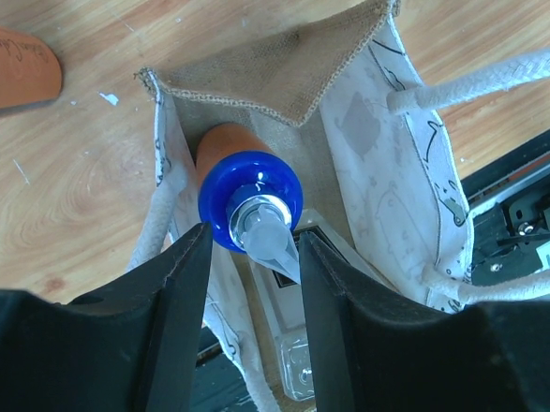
The white handle at column 527, row 67, left of the hand or right of it? Answer: right
Along the approach axis only, how far from the fingertips to the orange-brown bottle at column 3, row 67 (millimetres)? Leave out the unit. Answer: 83
How far ahead of the fingertips is the canvas bag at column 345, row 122, measured along the gripper's pointing direction (millimetres)? Leave out the unit. Answer: 143
How much do the fingers need to go left or right to get in line with the canvas bag (millimetres)? Leave out the unit. Use signs: + is right. Answer: 67
Should you shift left or right to be lined up with the orange-brown bottle at column 3, row 67? Answer: left
